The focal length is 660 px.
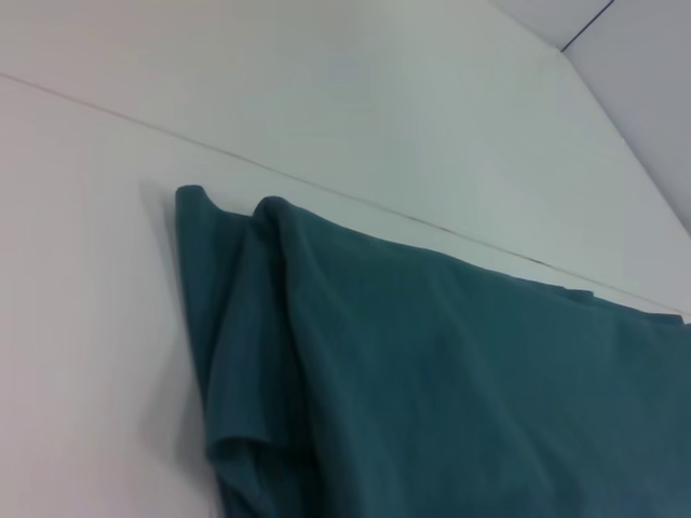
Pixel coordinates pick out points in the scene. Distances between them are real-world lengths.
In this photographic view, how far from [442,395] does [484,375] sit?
0.056 meters

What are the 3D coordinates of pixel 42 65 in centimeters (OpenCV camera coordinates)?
(-14.3, -9.6, 32.2)

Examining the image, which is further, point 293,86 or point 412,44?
point 412,44

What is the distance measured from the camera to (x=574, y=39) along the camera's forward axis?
1140mm

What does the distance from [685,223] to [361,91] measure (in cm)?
63.1

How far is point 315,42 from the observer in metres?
0.544

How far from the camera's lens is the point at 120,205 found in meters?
0.296

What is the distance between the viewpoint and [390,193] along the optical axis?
18.23 inches

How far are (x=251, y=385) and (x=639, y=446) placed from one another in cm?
31.2

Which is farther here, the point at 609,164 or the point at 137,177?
the point at 609,164

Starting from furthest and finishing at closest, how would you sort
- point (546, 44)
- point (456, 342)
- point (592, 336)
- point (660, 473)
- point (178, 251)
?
point (546, 44) → point (592, 336) → point (660, 473) → point (456, 342) → point (178, 251)

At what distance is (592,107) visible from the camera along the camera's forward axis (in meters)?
1.041

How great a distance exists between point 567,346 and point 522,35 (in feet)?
2.343

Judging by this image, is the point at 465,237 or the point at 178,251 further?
the point at 465,237

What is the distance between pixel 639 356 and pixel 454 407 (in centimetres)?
28.4

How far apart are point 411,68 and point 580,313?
288 mm

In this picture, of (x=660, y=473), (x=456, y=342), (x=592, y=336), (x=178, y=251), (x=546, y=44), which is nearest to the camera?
(x=178, y=251)

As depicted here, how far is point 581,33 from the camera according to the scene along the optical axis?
3.716 ft

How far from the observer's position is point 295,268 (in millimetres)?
301

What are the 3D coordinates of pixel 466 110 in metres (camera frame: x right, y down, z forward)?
(0.131, -0.156, 0.673)

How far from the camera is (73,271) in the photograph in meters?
0.259

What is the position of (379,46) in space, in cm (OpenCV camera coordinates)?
(3.9, -20.6, 63.0)

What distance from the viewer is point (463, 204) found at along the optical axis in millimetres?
529
